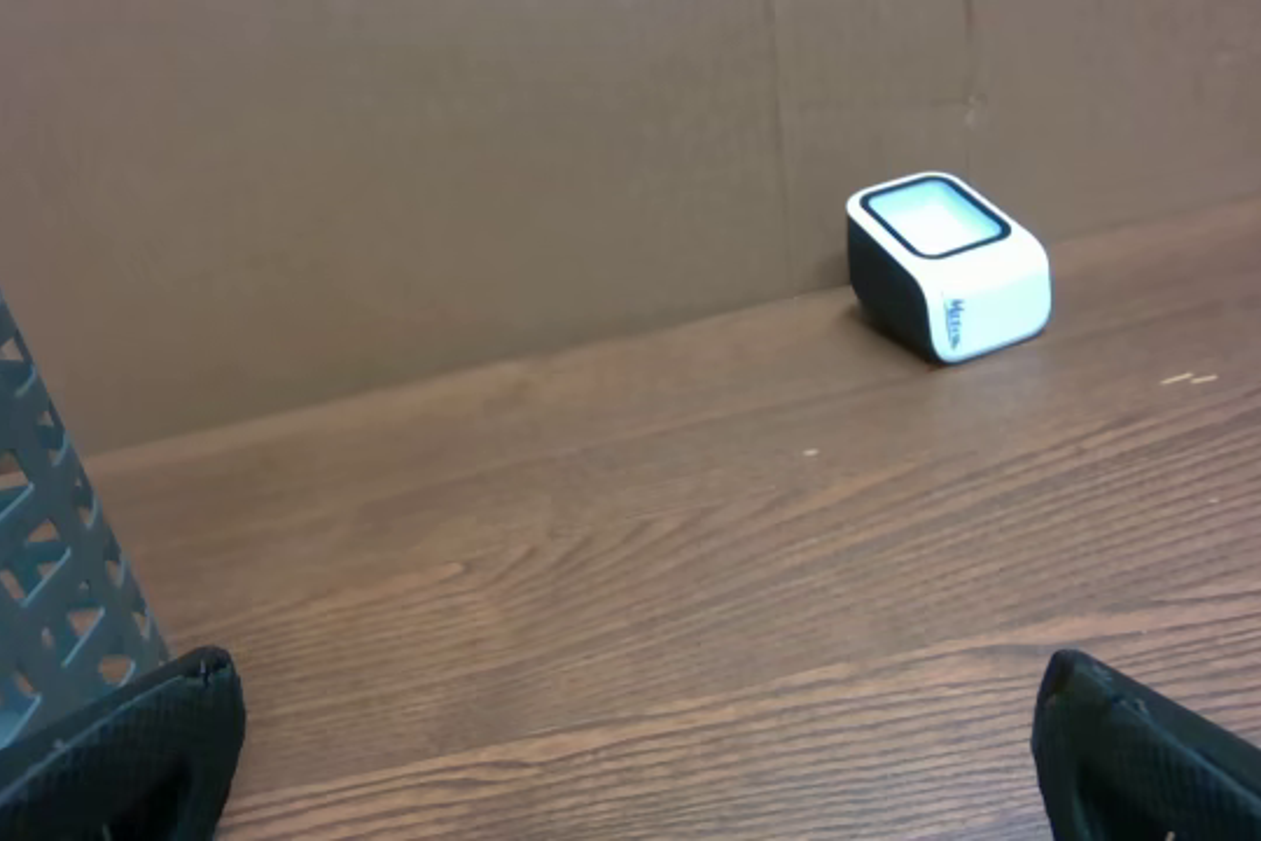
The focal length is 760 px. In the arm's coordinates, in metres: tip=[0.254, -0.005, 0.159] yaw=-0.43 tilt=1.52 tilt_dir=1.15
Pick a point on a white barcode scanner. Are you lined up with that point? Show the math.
White barcode scanner: pixel (949, 272)
Spot straight below the gripper: below the picture
Offset right in the picture ≈ 0.180 m
Offset up in the picture ≈ 0.380 m
Picture right, in the arm's axes = (cos(yaw), sin(yaw)) = (cos(-0.43), sin(-0.43)) = (0.909, -0.417)
Picture up, in the arm's axes = (-sin(yaw), cos(yaw)) = (0.417, 0.909)
Move = offset right × picture right + offset up × picture up = 0.180 × (0.909, -0.417) + 0.380 × (0.417, 0.909) = (0.322, 0.270) m
New position = tip + move = (0.254, -0.005) + (0.322, 0.270) = (0.576, 0.265) m
Length of the move = √(0.322² + 0.270²) = 0.420 m
Lined up (within 0.02 m)? 0.420 ≥ 0.02, so no
